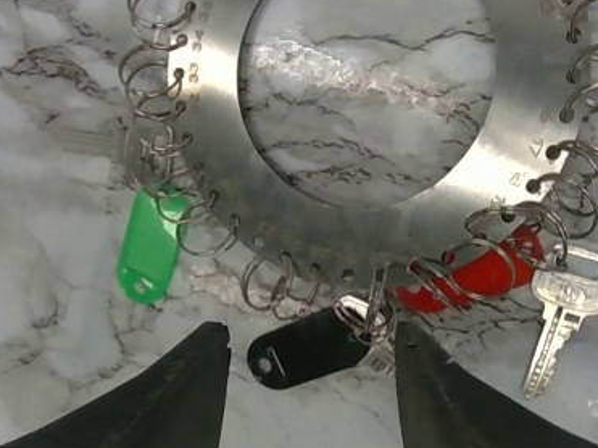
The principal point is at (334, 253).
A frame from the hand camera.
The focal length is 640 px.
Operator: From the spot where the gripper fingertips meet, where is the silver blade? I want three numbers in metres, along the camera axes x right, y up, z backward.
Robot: (0.076, 0.000, -0.052)
